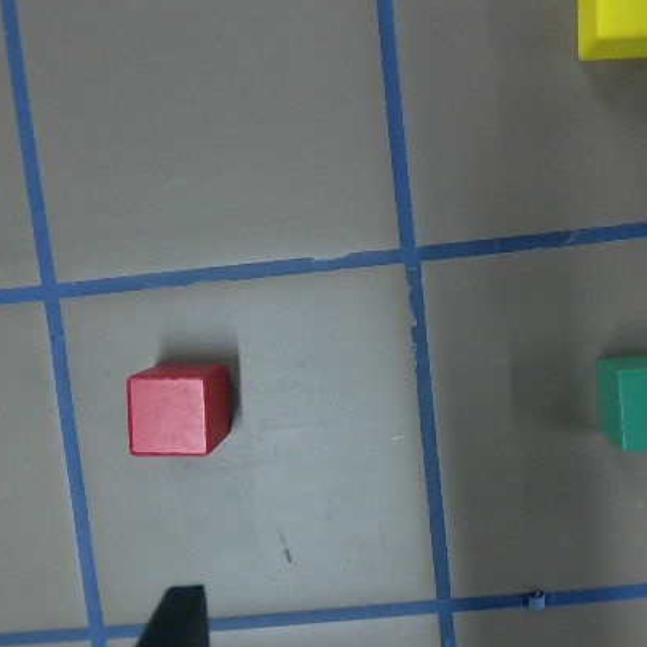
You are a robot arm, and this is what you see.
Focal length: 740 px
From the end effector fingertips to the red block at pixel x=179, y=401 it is 0.308 m.
